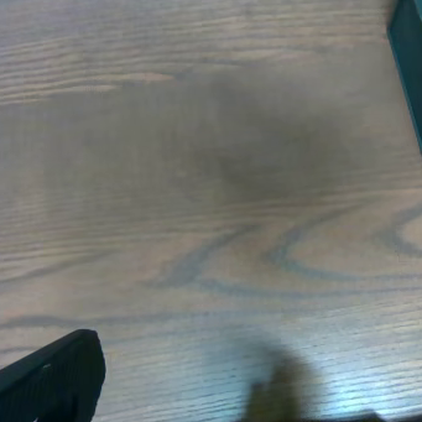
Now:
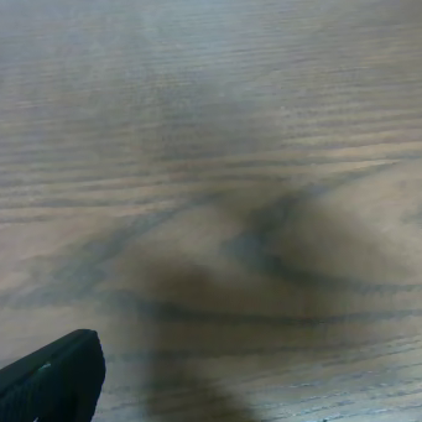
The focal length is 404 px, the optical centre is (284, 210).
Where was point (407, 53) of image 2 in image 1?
[374, 129]
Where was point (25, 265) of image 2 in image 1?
[157, 265]
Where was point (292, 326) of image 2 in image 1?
[300, 298]
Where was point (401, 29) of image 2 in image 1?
[372, 110]
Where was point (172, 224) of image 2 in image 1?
[234, 242]
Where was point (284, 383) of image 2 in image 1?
[295, 327]
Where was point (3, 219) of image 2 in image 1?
[142, 240]
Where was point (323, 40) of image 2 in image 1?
[321, 120]
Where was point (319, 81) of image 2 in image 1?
[318, 150]
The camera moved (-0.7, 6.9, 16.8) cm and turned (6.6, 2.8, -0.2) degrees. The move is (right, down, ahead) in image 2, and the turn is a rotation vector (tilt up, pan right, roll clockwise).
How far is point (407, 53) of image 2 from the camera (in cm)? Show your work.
In image 1: (374, 129)
Lens distortion: small
Without the rotation = (374, 129) rotated by (-6.6, -2.8, 0.2) degrees = (352, 177)
Shift in y = 177 - 53 = 124 px
Pixels from centre = 177 - 210 = -33 px
Depth = (focal length * move down - pixels from centre * move ahead) / shift = (404 * 6.9 - (-33) * 16.8) / 124 = (2787.6 - (-554.4)) / 124 = 3342 / 124 = 27.0 cm
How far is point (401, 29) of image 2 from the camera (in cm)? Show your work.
In image 1: (372, 110)
Lens distortion: small
Without the rotation = (372, 110) rotated by (-6.6, -2.8, 0.2) degrees = (350, 159)
Shift in y = 159 - 29 = 130 px
Pixels from centre = 159 - 210 = -51 px
Depth = (focal length * move down - pixels from centre * move ahead) / shift = (404 * 6.9 - (-51) * 16.8) / 130 = (2787.6 - (-856.8)) / 130 = 3644.4 / 130 = 28.0 cm
